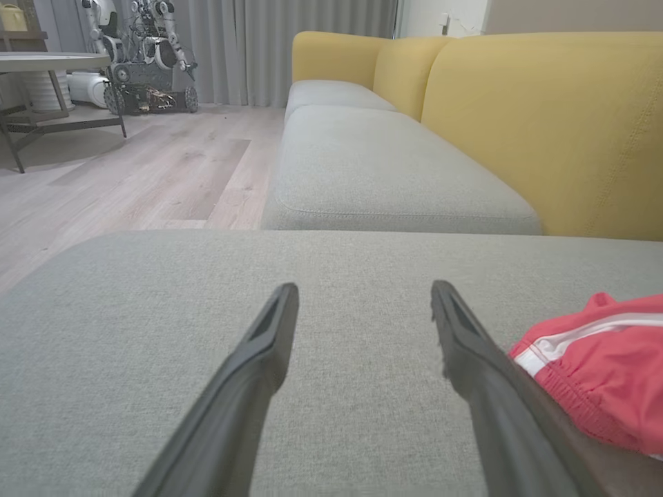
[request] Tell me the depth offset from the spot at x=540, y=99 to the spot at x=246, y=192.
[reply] 0.820 metres
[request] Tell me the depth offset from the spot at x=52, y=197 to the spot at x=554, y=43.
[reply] -0.665 metres
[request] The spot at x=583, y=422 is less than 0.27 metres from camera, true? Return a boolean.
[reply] true
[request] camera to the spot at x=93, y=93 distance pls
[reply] 2.890 metres
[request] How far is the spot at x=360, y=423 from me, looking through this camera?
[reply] 0.212 metres
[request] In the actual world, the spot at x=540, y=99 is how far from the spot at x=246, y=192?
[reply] 1.185 metres
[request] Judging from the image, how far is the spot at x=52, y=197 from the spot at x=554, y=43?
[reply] 1.776 metres
